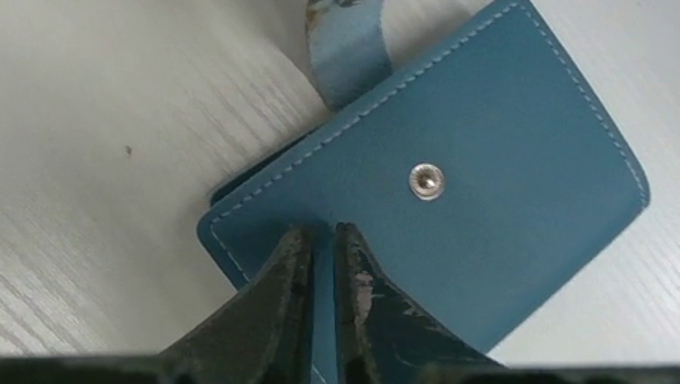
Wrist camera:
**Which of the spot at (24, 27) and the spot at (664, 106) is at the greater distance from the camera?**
The spot at (664, 106).

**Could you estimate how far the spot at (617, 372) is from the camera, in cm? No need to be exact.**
3 cm.

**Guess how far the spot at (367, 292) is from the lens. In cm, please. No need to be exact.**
10 cm.

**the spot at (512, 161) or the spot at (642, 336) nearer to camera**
The spot at (512, 161).

